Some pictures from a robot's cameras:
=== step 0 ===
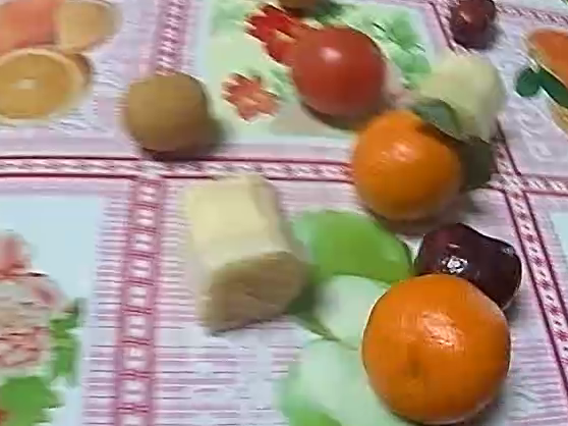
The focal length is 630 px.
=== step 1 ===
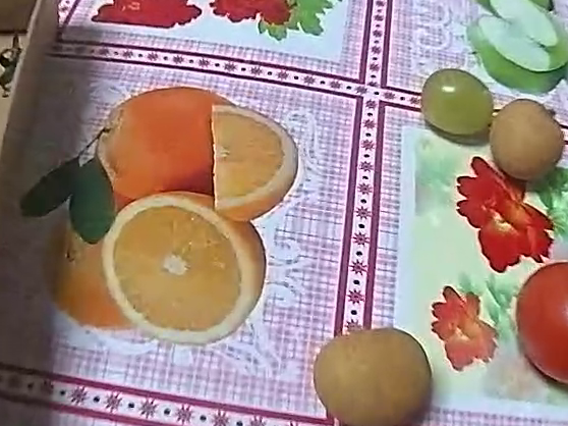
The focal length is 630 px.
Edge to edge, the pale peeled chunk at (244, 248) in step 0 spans 26 millimetres.
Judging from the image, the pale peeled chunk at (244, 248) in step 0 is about 38 millimetres long.
